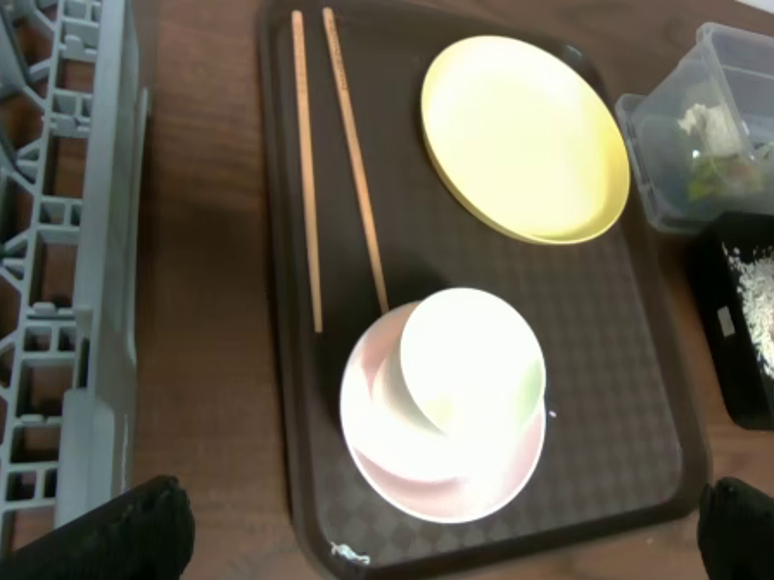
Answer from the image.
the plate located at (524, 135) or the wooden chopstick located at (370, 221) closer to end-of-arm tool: The wooden chopstick.
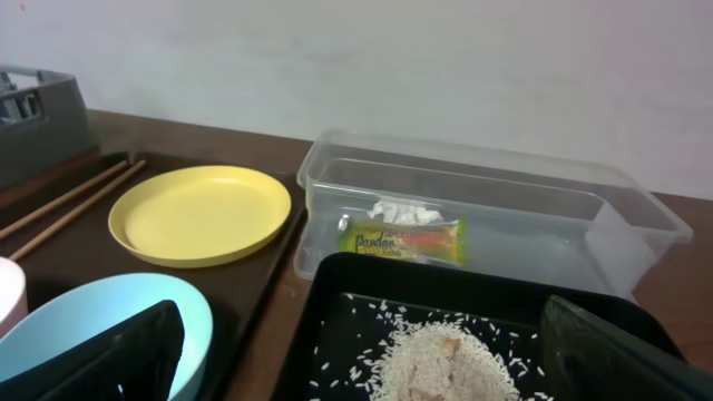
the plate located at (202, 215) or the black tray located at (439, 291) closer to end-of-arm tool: The black tray.
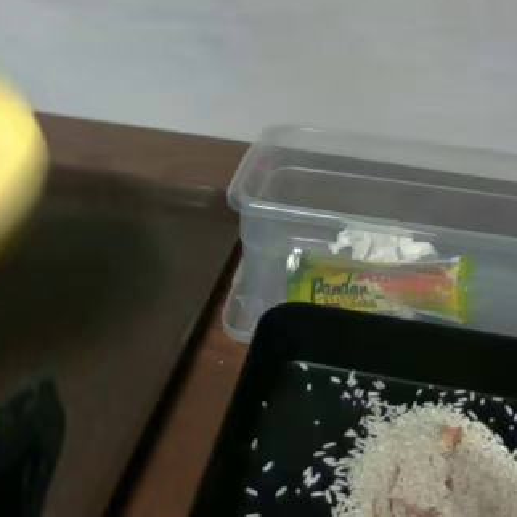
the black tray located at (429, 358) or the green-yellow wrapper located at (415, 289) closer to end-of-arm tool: The black tray.
